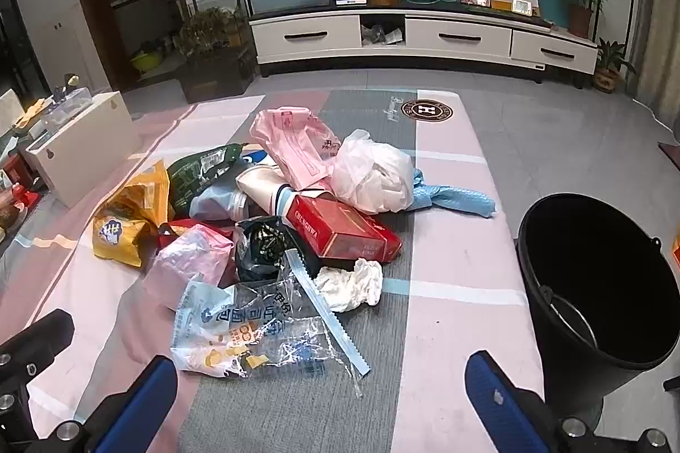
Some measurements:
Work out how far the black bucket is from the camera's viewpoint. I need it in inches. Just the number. 14.1
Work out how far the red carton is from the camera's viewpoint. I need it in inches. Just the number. 10.3
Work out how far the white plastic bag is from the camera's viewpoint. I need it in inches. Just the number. 11.5
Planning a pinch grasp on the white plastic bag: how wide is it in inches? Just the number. 3.1
